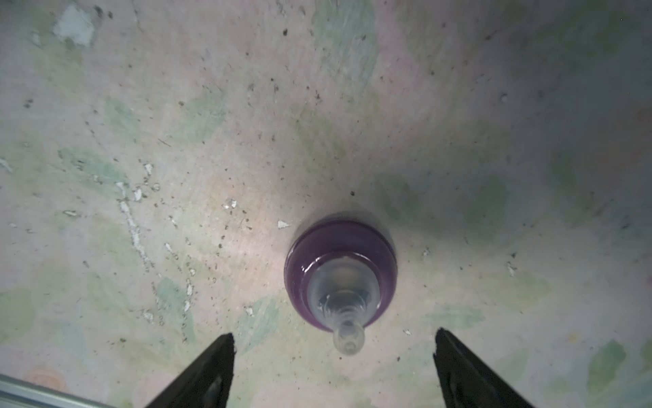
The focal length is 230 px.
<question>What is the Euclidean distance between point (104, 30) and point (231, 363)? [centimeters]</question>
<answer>That's roughly 15.2 centimeters.</answer>
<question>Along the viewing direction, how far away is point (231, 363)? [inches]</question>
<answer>Depth: 3.6 inches.</answer>
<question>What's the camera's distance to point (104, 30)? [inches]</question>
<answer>I'd say 4.2 inches.</answer>
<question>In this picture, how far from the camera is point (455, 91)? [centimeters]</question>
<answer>12.0 centimeters or so.</answer>
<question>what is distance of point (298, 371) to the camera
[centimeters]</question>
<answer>The camera is 17.0 centimeters from point (298, 371).</answer>
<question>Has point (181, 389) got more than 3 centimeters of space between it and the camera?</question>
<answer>yep</answer>
